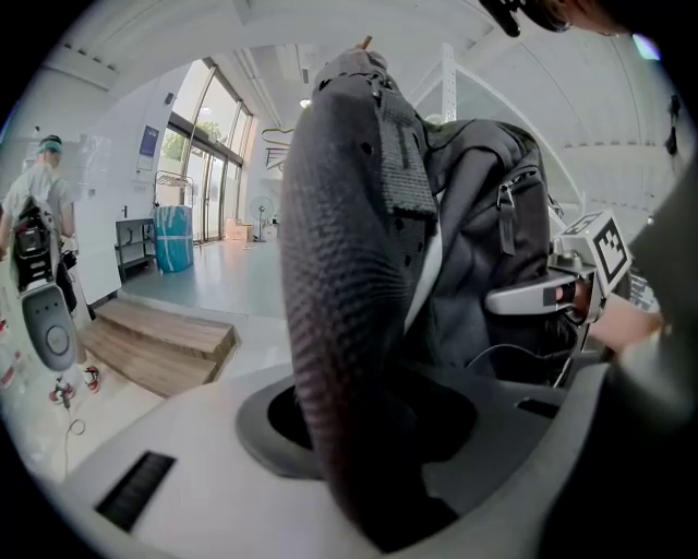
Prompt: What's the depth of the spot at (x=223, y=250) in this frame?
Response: The spot at (x=223, y=250) sits about 122.3 in away.

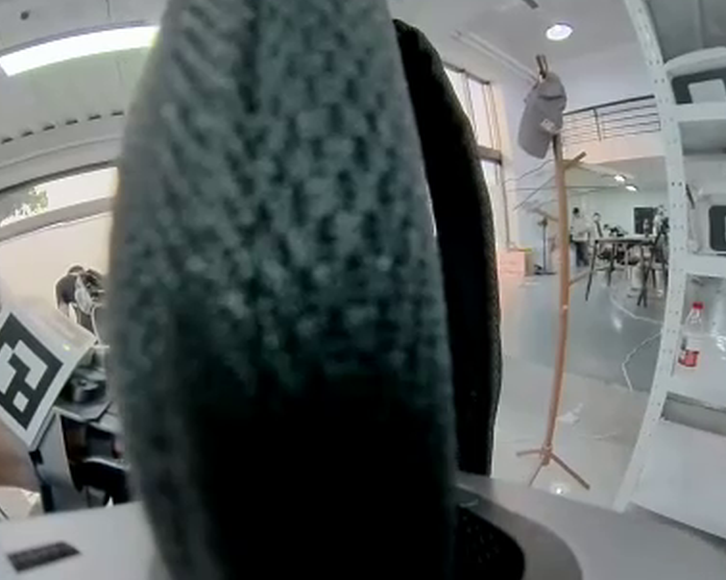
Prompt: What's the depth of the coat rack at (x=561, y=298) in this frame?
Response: The coat rack at (x=561, y=298) sits about 34.9 in away.

